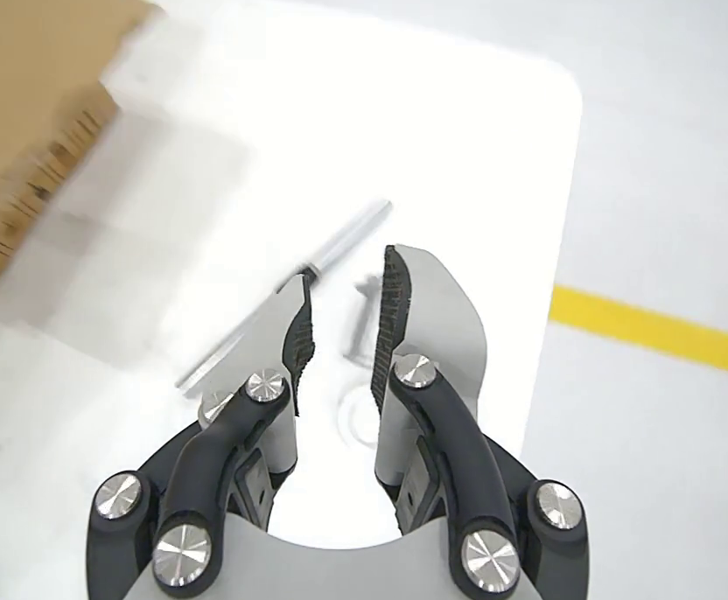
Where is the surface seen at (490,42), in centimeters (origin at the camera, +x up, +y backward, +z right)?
(80.9, -127.0, 38.8)

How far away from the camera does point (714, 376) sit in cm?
97.4

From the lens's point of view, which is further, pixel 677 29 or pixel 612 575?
pixel 677 29

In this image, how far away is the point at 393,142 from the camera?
40.0 centimetres

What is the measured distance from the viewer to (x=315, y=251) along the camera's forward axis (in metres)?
0.370

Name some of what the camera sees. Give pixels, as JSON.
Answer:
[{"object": "grey metal rod", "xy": [344, 237]}]

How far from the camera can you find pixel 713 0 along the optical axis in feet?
4.463

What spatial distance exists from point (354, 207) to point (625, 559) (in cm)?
93.4

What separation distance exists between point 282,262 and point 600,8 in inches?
63.56

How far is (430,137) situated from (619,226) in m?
0.912

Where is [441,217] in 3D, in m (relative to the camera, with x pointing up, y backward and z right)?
(0.073, -0.381, 0.064)

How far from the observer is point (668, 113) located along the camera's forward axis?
121.0 cm

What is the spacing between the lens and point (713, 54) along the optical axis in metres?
1.287

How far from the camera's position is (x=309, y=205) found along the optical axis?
0.381m

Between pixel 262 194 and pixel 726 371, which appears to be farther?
pixel 726 371

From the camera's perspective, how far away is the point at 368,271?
0.371 metres

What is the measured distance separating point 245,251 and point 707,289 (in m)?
1.185

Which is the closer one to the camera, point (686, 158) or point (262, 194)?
point (262, 194)
